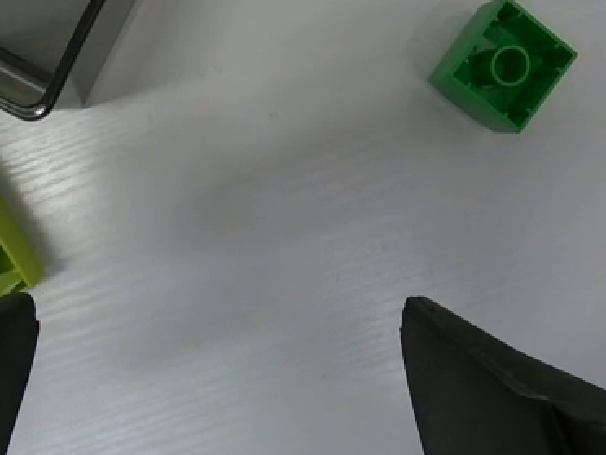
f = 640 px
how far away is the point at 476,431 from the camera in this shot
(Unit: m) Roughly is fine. 0.10 m.
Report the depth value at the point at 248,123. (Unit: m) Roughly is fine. I'd estimate 0.22 m.
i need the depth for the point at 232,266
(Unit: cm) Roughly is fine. 23 cm, roughly.
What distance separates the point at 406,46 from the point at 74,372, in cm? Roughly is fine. Around 17 cm.
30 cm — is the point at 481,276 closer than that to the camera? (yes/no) yes
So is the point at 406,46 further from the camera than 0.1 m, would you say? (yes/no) yes
